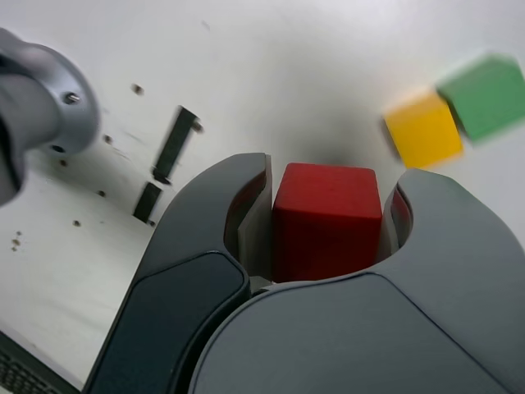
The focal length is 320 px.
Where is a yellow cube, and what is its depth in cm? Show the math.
Location: (422, 130)
Edges: (411, 101), (436, 163)
Span in the image = sqrt((436 - 411)^2 + (163 - 101)^2) = 67 px
Real span ≈ 5.1 cm
Depth = focal length * real span / span in the image = 320 * 5.1 / 67 = 24.4 cm
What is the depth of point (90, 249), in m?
0.41
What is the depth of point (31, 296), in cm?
48.7
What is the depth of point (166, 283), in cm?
7.1
